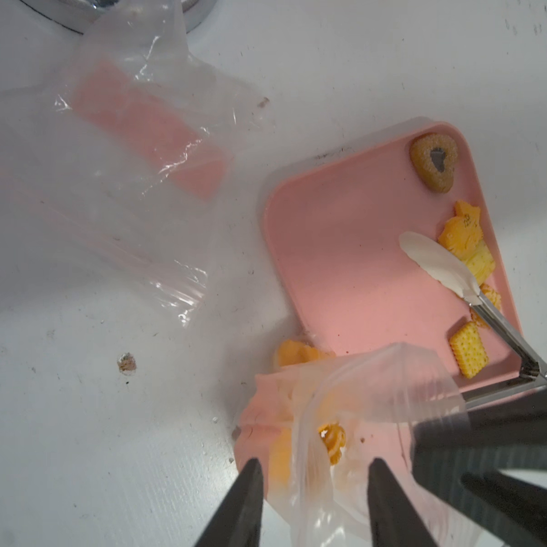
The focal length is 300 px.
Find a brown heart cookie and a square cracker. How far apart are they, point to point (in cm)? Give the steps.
Brown heart cookie: pixel (432, 163), depth ≈ 23.9 cm
Square cracker: pixel (468, 354), depth ≈ 28.7 cm
Offset across the image ≈ 15.9 cm
Depth offset = 28.7 − 23.9 = 4.8 cm
Straight-line distance = √(offset across the image² + depth offset²) = √(15.9² + 4.8²) = 16.6 cm
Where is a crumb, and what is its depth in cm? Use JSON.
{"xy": [126, 363], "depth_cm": 15.6}
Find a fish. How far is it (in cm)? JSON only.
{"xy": [461, 231], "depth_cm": 26.4}
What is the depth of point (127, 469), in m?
0.163
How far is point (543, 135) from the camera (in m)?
0.329
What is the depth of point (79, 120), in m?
0.135
